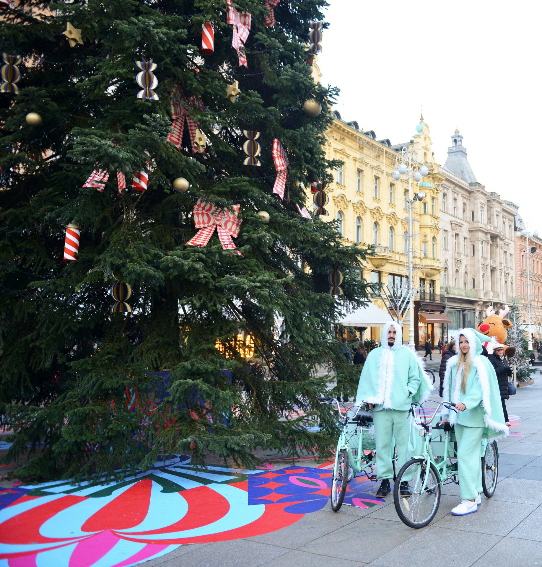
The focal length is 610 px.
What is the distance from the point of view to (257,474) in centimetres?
752

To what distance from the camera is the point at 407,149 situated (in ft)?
136

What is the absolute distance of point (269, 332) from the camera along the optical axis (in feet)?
30.3

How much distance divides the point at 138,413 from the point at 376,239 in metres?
37.8

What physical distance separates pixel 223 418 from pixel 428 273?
1766 inches

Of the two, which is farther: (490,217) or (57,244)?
(490,217)

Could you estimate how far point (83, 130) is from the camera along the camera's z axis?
23.4 feet

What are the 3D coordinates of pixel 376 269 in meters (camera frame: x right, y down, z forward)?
(7.46, -1.01, 42.94)

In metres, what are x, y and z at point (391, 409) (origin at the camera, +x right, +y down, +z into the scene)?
(1.22, 1.27, 6.15)

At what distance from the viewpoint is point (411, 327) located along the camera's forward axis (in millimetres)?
33406

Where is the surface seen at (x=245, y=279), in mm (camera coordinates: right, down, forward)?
(-323, -53, 7566)

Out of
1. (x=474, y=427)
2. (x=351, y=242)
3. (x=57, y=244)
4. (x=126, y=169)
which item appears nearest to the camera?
(x=474, y=427)

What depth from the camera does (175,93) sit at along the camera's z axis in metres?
8.39

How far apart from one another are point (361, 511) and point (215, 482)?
6.56ft

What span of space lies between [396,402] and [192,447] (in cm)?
235

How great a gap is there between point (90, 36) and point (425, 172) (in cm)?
1998

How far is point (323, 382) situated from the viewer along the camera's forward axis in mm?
8359

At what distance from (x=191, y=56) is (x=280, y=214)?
8.90ft

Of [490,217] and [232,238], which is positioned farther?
[490,217]

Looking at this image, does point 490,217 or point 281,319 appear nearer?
point 281,319

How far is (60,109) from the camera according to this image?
8273 millimetres

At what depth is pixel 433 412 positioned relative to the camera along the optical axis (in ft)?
43.0

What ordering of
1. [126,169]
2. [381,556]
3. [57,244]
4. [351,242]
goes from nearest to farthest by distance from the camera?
1. [381,556]
2. [126,169]
3. [57,244]
4. [351,242]
